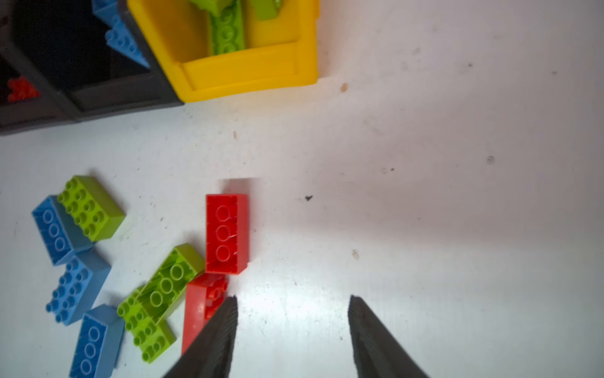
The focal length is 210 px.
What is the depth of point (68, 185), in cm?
22.3
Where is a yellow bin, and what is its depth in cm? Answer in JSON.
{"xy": [277, 60], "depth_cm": 16.0}
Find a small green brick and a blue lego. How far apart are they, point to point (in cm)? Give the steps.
Small green brick: pixel (97, 214), depth ~ 21.2 cm
Blue lego: pixel (64, 238), depth ~ 22.2 cm
Offset across the image ~ 5.1 cm
Depth offset = 22.2 - 21.2 = 1.0 cm
Total distance = sqrt(offset across the image**2 + depth offset**2) = sqrt(5.1**2 + 1.0**2) = 5.2 cm
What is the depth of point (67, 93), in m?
0.193
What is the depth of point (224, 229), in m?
0.185
